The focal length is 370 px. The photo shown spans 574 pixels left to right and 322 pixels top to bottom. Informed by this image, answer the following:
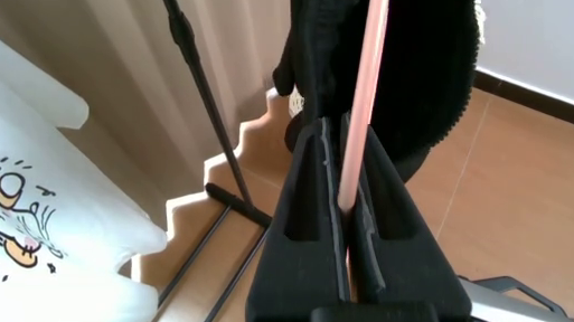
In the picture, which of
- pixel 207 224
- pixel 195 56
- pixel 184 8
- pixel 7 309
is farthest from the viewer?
pixel 207 224

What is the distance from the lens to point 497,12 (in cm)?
127.1

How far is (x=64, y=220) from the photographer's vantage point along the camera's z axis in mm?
649

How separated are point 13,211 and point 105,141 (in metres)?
0.410

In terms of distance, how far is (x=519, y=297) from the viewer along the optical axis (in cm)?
104.2

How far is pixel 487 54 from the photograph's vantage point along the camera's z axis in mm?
1425

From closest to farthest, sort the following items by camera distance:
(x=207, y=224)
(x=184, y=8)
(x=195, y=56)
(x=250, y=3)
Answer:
(x=195, y=56) → (x=184, y=8) → (x=250, y=3) → (x=207, y=224)

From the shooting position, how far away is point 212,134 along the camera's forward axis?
128.4 cm

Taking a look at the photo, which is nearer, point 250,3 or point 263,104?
point 250,3

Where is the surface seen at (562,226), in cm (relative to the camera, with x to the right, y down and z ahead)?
(99.3, 23.7, 126.3)

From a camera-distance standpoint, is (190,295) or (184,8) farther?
(190,295)

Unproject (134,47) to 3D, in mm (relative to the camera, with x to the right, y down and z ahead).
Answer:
(-337, -254, 824)

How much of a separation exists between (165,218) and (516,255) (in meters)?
1.217

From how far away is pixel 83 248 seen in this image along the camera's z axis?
0.693 m

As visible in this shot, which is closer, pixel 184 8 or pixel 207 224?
pixel 184 8

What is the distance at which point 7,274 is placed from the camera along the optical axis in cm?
45.5

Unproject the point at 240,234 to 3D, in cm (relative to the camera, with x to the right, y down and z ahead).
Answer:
(-15.8, 25.0, 127.8)

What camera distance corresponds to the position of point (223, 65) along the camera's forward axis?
112.8 centimetres

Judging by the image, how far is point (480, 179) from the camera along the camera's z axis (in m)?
1.383

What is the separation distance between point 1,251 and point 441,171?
134.7cm

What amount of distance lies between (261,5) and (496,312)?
42.32 inches

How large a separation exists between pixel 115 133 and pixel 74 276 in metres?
0.481

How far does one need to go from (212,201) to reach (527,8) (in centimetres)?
131.2
